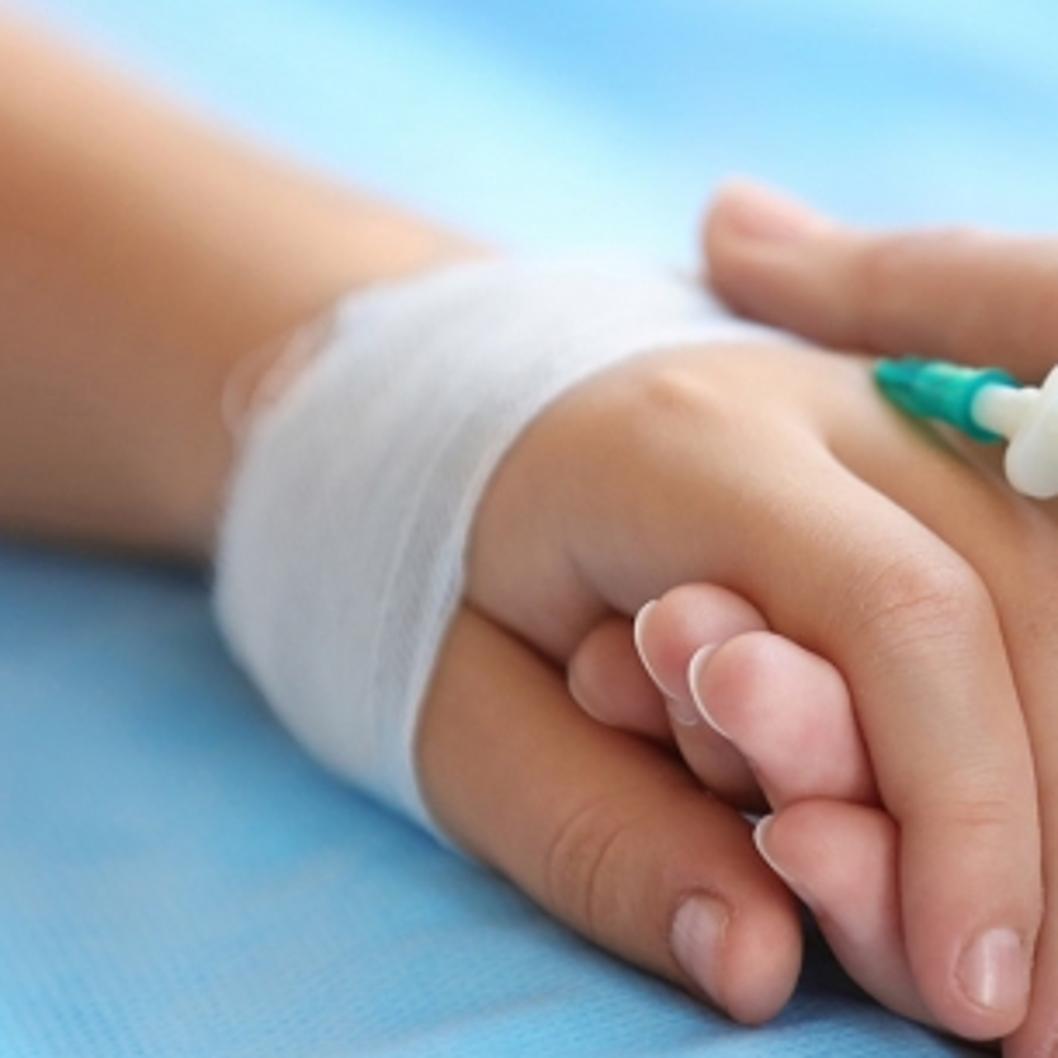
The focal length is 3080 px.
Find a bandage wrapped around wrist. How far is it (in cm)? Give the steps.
Position in the image: (407, 483)
Edge pixels: (268, 698), (560, 261)
Span in pixels = √((560 − 268)² + (698 − 261)²) = 526 px
True span ≈ 5.5 cm
Depth = focal length × true span ÷ span in pixels = 3080 × 5.5 ÷ 526 = 32.2 cm
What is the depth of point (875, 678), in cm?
27.1
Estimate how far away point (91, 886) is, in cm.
30.4
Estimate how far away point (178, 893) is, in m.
0.302
